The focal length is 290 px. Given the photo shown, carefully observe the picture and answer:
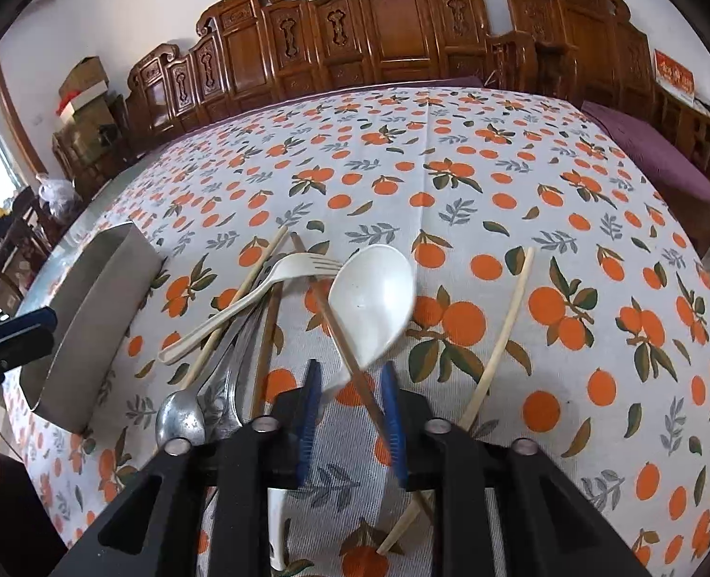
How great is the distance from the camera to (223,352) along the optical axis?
0.170 m

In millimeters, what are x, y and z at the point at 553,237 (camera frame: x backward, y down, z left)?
(-174, -39, -145)

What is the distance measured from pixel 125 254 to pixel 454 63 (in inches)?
47.28

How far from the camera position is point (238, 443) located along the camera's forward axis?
6.6 cm

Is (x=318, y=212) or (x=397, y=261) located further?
(x=318, y=212)

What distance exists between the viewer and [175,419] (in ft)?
0.435

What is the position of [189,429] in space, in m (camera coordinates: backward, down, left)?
(-0.129, 0.078, 0.092)

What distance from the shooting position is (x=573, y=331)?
0.426 ft

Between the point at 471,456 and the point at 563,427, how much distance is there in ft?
0.279

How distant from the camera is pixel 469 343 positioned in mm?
142

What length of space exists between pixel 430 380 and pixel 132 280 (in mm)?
261

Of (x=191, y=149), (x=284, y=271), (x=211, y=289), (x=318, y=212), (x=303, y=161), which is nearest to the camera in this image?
(x=284, y=271)

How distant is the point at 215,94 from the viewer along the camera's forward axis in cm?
112.7

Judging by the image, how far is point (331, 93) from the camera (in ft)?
3.160

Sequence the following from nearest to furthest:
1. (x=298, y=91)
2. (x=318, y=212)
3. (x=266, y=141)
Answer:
(x=318, y=212), (x=266, y=141), (x=298, y=91)

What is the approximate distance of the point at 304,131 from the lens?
393mm

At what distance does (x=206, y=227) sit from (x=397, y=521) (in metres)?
0.299

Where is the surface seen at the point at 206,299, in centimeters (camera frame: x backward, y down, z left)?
(-20.4, 0.8, 11.4)

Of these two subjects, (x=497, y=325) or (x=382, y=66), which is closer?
(x=497, y=325)

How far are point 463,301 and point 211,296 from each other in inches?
7.03

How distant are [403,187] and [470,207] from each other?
63mm

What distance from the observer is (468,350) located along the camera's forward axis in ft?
0.460

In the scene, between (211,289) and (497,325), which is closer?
(497,325)
